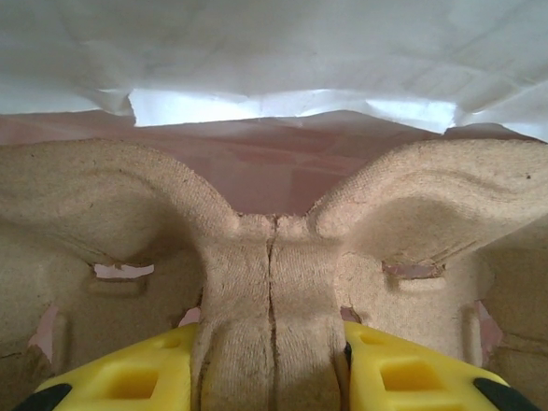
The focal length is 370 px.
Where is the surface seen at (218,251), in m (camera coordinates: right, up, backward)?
(-0.012, -0.010, -0.077)

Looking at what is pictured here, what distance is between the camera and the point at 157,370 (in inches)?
2.69

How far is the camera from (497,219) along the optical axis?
0.295 ft

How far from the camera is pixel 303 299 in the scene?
0.250 ft

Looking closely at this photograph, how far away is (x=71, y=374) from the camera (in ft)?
0.216

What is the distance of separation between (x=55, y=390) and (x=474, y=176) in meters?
0.093

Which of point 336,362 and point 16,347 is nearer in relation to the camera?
point 336,362

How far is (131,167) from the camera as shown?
75 millimetres

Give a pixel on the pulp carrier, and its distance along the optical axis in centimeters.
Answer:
[270, 291], 7.5 centimeters

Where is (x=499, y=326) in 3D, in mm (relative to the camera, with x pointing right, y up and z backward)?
(73, -39, -119)

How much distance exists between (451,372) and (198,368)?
4.7 cm

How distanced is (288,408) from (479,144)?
6.9 centimetres

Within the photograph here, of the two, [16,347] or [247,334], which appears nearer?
[247,334]

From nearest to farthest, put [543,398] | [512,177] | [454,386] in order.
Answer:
[454,386] < [512,177] < [543,398]

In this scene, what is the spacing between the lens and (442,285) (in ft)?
0.373

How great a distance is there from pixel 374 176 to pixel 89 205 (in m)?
0.063

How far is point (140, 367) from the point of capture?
2.76 inches

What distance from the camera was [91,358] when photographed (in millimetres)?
103
